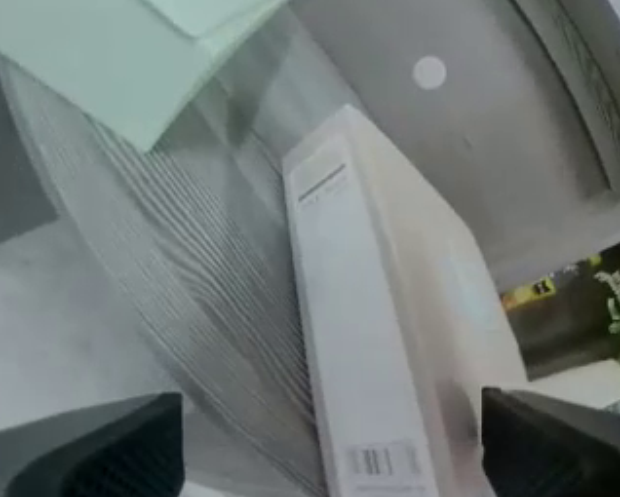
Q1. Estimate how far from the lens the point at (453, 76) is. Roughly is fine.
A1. Close to 15 in.

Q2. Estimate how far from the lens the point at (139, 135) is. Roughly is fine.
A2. Close to 4 in.

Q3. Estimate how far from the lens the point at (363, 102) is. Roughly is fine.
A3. Close to 18 in.

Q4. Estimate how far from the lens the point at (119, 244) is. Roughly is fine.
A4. Close to 4 in.

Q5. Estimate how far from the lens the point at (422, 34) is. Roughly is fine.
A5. Close to 14 in.

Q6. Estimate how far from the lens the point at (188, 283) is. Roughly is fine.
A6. Close to 4 in.

